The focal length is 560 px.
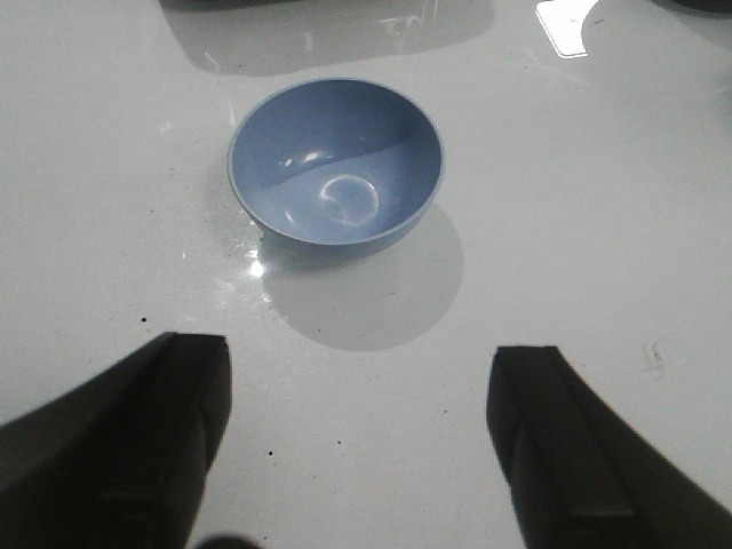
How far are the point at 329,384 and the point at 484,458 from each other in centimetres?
9.6

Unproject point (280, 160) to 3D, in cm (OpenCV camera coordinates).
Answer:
(-6.1, -6.3, 39.9)

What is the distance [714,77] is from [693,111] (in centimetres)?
4.9

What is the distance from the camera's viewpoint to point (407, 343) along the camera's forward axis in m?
0.345

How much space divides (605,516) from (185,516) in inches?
2.37

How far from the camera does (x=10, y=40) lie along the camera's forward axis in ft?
1.624

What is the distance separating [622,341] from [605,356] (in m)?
0.016

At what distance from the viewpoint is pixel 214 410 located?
0.331 feet

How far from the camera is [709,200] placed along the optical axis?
39.8 cm

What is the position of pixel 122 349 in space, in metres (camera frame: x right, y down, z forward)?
(-0.148, 0.061, 0.343)

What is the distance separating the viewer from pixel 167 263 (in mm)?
375

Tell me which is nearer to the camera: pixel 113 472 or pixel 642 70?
pixel 113 472

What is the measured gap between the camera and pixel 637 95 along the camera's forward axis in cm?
45.6

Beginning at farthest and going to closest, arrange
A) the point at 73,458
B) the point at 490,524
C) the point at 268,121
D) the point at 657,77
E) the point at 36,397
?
the point at 657,77 → the point at 268,121 → the point at 36,397 → the point at 490,524 → the point at 73,458

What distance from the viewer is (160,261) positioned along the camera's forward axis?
376 millimetres

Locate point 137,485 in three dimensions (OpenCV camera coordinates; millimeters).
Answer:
(-31, 32, 76)

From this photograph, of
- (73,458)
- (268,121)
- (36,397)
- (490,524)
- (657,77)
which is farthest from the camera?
(657,77)

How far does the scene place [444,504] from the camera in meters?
0.298

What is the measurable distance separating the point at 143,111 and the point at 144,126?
0.056 ft

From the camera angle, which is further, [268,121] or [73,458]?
[268,121]

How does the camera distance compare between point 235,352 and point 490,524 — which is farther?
point 235,352

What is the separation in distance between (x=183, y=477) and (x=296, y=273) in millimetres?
289

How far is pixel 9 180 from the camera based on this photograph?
412 millimetres
